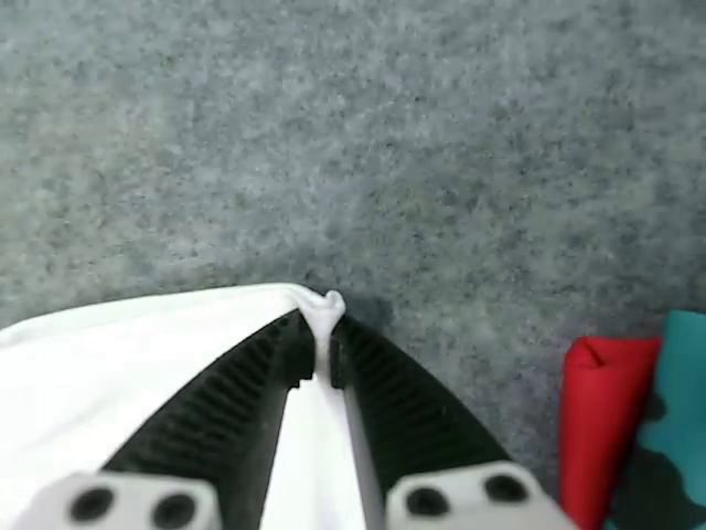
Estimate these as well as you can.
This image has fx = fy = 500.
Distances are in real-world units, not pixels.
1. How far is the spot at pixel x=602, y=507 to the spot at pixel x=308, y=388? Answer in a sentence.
The spot at pixel x=602, y=507 and the spot at pixel x=308, y=388 sit about 0.077 m from each other.
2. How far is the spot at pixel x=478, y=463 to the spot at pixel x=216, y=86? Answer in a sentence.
The spot at pixel x=478, y=463 and the spot at pixel x=216, y=86 sit about 0.100 m from each other.
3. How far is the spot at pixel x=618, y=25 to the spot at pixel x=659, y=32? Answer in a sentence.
The spot at pixel x=618, y=25 and the spot at pixel x=659, y=32 sit about 0.009 m from each other.
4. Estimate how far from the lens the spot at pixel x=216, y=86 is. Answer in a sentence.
The spot at pixel x=216, y=86 has a depth from the camera of 0.122 m.
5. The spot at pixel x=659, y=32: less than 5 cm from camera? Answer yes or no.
no
